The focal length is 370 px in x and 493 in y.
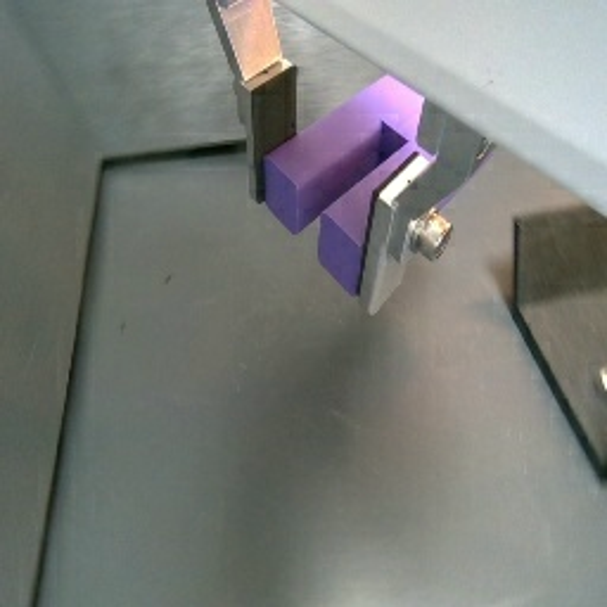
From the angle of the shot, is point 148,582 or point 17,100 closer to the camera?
point 148,582

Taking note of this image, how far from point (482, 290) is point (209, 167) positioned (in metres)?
0.20

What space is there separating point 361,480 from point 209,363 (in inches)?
3.54

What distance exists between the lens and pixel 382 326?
216mm

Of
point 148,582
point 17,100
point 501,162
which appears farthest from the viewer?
point 501,162

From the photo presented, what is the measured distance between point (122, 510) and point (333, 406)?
10.4 cm

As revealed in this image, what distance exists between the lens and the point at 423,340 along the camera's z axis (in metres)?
0.21

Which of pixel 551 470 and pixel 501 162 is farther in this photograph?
pixel 501 162

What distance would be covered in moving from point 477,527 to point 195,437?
0.13m

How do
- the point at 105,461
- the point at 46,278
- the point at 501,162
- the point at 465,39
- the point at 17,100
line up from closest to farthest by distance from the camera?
1. the point at 465,39
2. the point at 105,461
3. the point at 46,278
4. the point at 17,100
5. the point at 501,162

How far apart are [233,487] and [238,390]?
0.124ft

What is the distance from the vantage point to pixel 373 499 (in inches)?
6.66

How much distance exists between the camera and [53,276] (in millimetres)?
199

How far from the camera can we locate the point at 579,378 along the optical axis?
0.20 metres

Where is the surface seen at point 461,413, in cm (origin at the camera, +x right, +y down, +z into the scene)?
(8.5, 4.2, 19.1)

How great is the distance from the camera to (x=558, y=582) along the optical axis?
6.12 inches

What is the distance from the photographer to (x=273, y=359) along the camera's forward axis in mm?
203

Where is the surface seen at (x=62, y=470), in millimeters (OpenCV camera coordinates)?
(-108, 57, 170)

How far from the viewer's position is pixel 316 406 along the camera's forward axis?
0.19 metres

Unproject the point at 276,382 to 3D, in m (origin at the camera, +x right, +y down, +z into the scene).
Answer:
(-0.011, 0.030, 0.196)

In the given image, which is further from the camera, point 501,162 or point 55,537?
point 501,162

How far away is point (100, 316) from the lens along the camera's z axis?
0.21m
